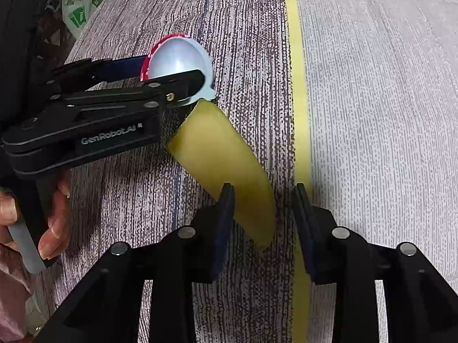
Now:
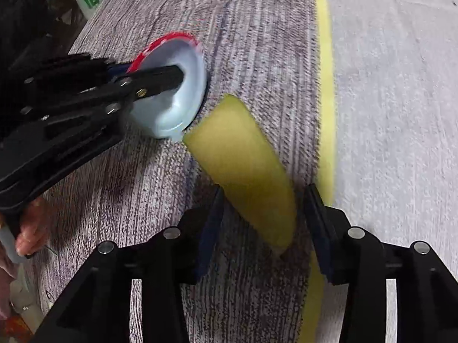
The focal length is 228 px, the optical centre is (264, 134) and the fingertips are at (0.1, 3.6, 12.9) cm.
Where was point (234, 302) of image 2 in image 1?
[226, 294]
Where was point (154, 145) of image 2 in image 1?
[144, 153]
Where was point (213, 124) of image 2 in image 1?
[193, 129]
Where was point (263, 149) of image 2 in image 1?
[242, 149]
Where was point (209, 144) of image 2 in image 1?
[190, 149]
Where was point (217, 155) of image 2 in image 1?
[199, 158]
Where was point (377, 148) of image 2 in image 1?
[351, 138]
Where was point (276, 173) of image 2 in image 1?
[256, 170]
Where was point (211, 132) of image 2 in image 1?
[191, 137]
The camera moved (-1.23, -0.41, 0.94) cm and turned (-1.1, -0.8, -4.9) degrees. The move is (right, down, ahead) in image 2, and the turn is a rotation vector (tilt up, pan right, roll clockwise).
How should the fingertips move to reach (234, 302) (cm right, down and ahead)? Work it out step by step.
Match in image 1: (226, 294)
Lens distortion: too large to triangulate
Depth by eye ≈ 10.9 cm
Right of the camera ≈ -1.8 cm
Down from the camera ≈ 10.1 cm
Offset = (right, down, depth) − fingertips = (-1.8, 10.1, 10.9) − (0.1, 3.6, 12.9) = (-1.9, 6.5, -2.0) cm
Between the fingers? no
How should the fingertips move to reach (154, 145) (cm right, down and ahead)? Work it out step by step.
Match in image 1: (144, 153)
Lens distortion: too large to triangulate
Depth by eye ≈ 15.6 cm
Right of the camera ≈ -8.2 cm
Down from the camera ≈ 0.8 cm
Offset = (right, down, depth) − fingertips = (-8.2, 0.8, 15.6) − (0.1, 3.6, 12.9) = (-8.3, -2.8, 2.7) cm
Between the fingers? no
